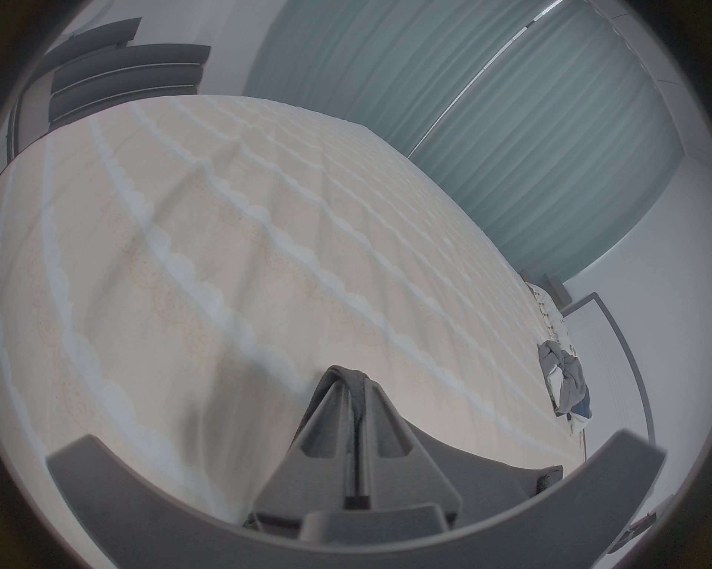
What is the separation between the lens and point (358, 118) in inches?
43.22

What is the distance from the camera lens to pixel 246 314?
10.5 cm

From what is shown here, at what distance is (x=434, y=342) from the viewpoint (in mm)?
185

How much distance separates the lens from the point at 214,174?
5.61 inches

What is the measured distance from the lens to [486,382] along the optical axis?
7.80 inches

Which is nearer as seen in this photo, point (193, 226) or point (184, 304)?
point (184, 304)

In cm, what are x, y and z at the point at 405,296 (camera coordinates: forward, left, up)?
(19.9, -5.3, -1.2)

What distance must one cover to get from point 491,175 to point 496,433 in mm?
1470

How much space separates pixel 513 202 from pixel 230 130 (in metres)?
1.595

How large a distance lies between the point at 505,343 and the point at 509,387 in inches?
3.65

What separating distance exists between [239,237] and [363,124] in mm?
1482

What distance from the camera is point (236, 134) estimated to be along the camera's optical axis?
20.0 centimetres

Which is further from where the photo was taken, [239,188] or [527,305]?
[527,305]

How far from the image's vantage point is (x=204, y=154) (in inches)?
5.80

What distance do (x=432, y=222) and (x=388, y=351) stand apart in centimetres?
36.5

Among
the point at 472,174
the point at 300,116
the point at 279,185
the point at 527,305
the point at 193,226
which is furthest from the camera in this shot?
the point at 472,174

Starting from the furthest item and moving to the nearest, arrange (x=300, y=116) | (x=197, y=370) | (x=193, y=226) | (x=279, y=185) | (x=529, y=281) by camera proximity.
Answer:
1. (x=529, y=281)
2. (x=300, y=116)
3. (x=279, y=185)
4. (x=193, y=226)
5. (x=197, y=370)

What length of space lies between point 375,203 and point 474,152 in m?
1.266

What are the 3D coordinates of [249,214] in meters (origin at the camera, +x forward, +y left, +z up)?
(0.143, 0.088, 0.058)

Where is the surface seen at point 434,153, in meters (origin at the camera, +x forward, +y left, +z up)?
(1.089, -0.541, 0.883)

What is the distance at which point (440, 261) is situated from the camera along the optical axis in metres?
0.305

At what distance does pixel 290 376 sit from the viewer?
0.329 feet

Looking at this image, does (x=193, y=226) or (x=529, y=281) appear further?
(x=529, y=281)
